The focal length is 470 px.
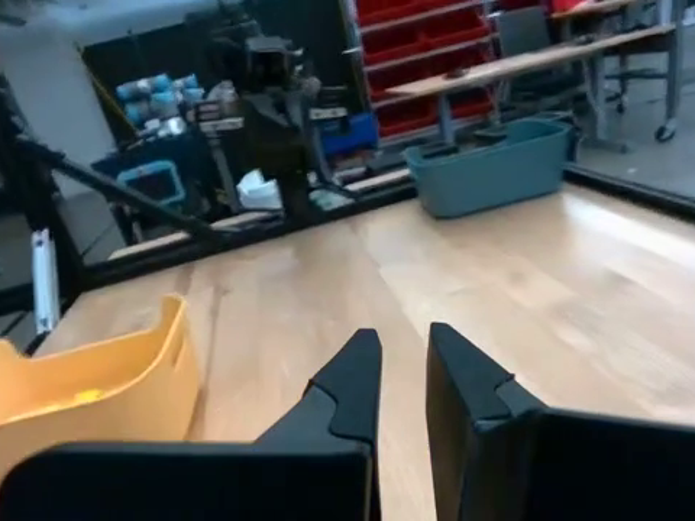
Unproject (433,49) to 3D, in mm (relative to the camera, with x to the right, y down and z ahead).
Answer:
(710, -1746, 3898)

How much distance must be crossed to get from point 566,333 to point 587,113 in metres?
3.997

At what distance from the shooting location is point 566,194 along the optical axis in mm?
621

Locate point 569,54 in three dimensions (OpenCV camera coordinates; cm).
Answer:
(141.7, -131.8, 301.9)

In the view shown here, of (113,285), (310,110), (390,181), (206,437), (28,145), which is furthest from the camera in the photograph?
(390,181)

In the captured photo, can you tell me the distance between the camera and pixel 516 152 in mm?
612

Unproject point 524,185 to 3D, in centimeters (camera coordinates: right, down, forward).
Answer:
(23.8, -10.0, 63.7)

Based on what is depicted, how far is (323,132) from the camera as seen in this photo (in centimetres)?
58.2

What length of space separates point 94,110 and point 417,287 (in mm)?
4961

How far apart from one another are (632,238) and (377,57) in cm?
382.8

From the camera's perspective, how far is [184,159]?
2688 mm

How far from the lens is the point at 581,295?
404 millimetres

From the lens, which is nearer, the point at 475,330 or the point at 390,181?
the point at 475,330

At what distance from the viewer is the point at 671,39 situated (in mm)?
3116

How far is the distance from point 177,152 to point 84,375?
2.449 metres

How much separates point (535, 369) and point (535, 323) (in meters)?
0.059

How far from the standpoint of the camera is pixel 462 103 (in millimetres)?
3578

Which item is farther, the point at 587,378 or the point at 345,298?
the point at 345,298

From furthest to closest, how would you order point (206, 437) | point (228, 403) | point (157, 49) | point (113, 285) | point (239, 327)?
point (157, 49)
point (113, 285)
point (239, 327)
point (228, 403)
point (206, 437)

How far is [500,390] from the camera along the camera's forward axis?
70 millimetres

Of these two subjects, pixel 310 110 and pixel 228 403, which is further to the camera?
pixel 310 110

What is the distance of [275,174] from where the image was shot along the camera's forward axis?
0.693 metres

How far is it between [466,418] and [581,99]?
4299 millimetres
